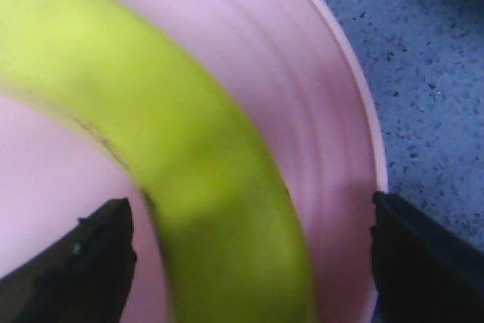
- remaining stroke from fingertips to the banana located at (184, 147): 0.01 meters
- Up/down (gripper camera) from the gripper axis to the banana located at (184, 147): up
- the banana located at (184, 147) L/R of the gripper: left
